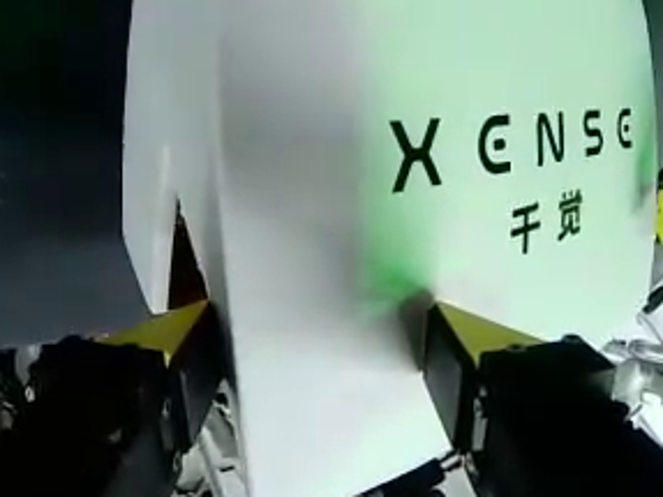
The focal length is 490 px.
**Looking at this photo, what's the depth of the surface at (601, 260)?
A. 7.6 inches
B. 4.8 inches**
A.

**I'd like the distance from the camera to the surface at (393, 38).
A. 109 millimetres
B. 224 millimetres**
A.

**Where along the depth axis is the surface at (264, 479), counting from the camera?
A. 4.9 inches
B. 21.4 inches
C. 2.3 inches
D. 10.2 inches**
A.

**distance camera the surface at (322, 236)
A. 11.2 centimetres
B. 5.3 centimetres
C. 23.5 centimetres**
A.

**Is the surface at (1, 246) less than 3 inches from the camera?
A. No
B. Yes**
A.

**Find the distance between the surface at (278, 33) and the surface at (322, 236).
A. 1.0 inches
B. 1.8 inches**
B.

